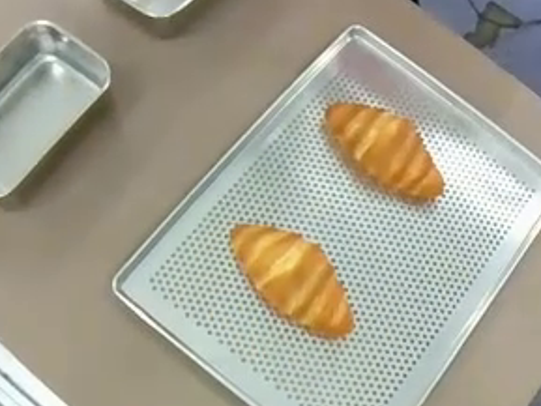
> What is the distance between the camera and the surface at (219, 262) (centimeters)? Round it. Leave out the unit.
66
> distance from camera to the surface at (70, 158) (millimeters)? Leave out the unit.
692
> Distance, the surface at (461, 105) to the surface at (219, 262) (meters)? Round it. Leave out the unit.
0.32
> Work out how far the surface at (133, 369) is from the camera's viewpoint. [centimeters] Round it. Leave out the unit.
62
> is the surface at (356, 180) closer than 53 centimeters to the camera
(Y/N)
N
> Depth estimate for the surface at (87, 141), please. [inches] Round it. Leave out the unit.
28
